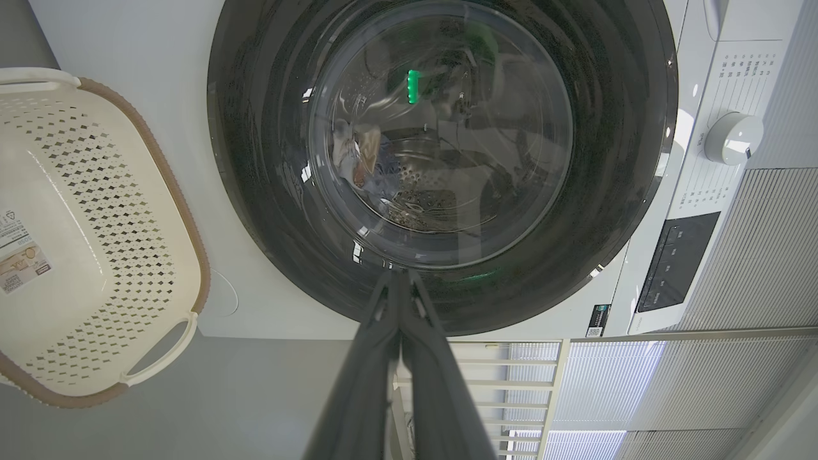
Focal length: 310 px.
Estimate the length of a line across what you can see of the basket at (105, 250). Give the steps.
True size ≈ 31.2 cm
Opposite edges: (105, 86), (105, 401)
Apparent size = 401 - 86 = 315 px
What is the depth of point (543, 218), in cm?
36.5
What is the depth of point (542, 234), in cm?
36.7
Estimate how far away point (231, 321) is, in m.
0.52
